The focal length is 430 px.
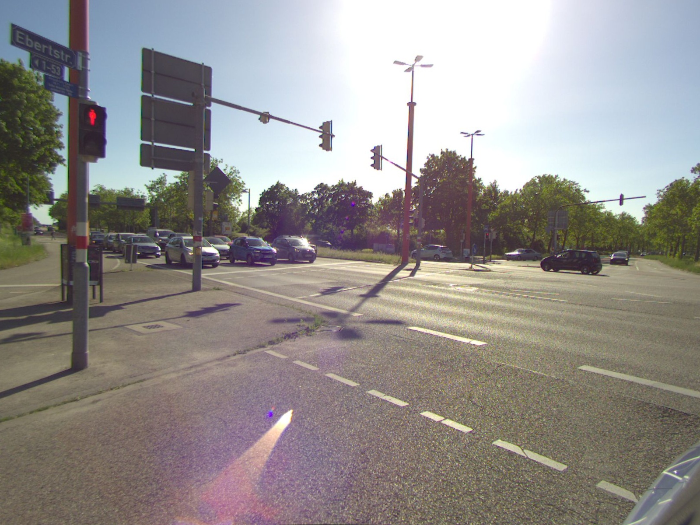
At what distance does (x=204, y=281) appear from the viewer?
1445cm

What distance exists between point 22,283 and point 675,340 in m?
16.1

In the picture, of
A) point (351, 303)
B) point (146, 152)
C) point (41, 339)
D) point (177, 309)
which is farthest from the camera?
point (146, 152)

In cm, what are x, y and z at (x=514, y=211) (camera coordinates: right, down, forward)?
(2285, -678, 6171)

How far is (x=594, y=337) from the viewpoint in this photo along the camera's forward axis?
7.67 m

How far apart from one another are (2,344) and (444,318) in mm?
7488

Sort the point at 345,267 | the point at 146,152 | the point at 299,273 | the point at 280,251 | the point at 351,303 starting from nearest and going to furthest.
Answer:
the point at 351,303
the point at 146,152
the point at 299,273
the point at 345,267
the point at 280,251

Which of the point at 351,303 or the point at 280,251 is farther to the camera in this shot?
the point at 280,251

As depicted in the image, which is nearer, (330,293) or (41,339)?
(41,339)

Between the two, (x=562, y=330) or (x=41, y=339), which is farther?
(x=562, y=330)

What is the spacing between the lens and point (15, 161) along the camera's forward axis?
1114 inches

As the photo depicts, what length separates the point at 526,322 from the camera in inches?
347

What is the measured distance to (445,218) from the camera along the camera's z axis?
60.6 meters

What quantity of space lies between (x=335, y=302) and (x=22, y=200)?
39327 millimetres

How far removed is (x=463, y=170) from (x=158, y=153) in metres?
52.0

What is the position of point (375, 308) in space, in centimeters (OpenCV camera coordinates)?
(58, 102, 1011)

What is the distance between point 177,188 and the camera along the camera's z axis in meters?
55.8

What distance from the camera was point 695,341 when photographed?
757 centimetres

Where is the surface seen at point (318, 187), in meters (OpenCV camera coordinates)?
(-5.71, -13.10, 78.12)

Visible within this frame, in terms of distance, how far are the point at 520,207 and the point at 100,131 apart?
62782 millimetres

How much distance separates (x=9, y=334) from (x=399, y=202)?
58.3 m

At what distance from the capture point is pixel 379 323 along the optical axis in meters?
8.19

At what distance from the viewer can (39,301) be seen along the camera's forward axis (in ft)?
30.5
